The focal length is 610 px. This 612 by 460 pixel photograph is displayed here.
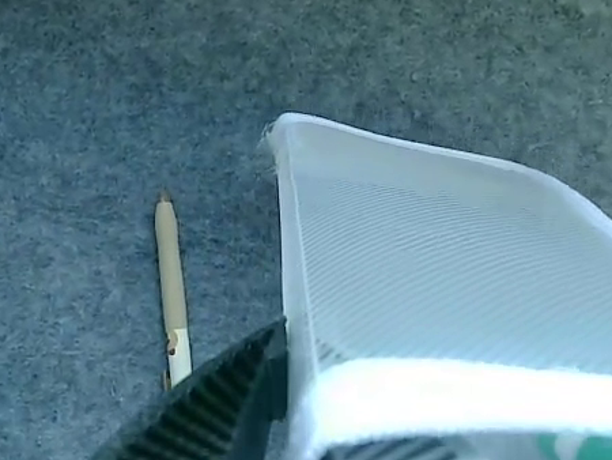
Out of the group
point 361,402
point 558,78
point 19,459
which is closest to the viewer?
point 361,402

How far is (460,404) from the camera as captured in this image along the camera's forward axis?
9.5 centimetres

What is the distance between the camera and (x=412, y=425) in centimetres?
9.2

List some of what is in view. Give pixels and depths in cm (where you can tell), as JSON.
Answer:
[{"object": "pencil", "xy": [169, 283], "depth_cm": 30.3}, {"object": "white mesh pouch", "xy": [471, 278]}]

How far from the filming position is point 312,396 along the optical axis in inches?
3.94

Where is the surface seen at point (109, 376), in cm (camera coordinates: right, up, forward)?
(-9.7, -7.2, 30.3)

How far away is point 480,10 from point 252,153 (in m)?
0.146

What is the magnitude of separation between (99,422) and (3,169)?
138 millimetres

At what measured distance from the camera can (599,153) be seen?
32.6cm

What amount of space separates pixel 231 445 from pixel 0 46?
30.6 centimetres

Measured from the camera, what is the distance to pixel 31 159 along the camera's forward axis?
1.047 ft

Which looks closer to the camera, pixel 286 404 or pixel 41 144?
pixel 286 404

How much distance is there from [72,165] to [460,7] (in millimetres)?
222

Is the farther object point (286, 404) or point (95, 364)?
point (95, 364)

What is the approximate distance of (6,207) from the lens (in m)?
0.315

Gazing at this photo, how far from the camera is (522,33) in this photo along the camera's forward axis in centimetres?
33.5

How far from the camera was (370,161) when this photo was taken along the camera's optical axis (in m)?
0.282

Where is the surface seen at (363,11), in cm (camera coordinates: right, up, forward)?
(3.1, 11.7, 33.5)
